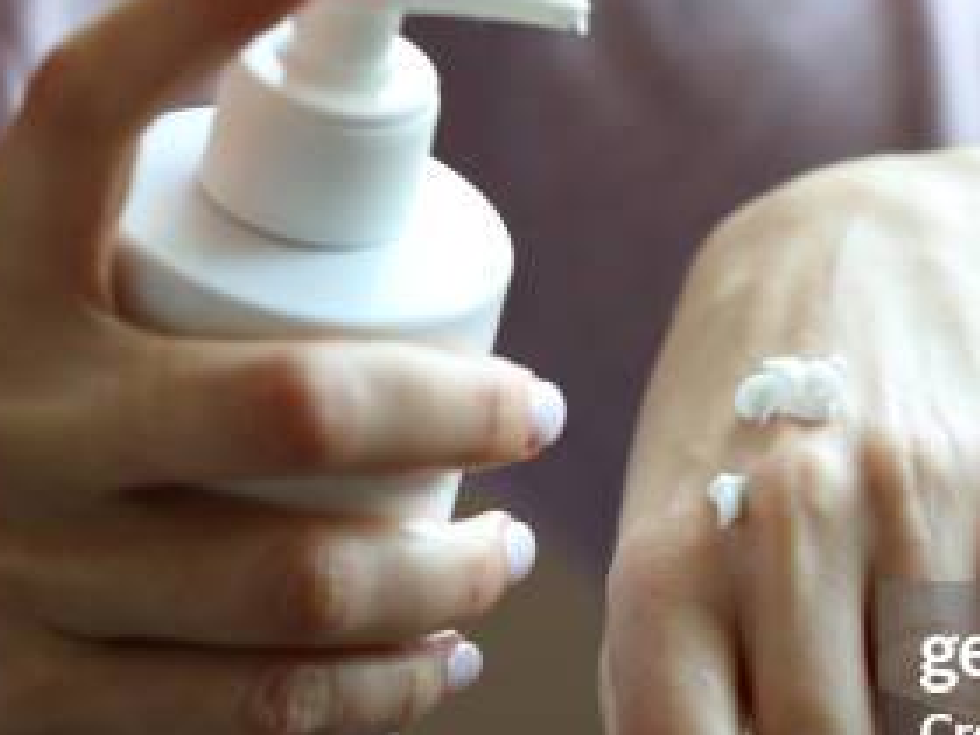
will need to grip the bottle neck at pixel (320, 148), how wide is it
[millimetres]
27 mm
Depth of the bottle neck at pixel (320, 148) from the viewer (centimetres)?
43.9 cm
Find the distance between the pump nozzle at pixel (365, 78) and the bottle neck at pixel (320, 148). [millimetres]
11 mm
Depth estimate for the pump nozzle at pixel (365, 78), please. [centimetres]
44.3 cm
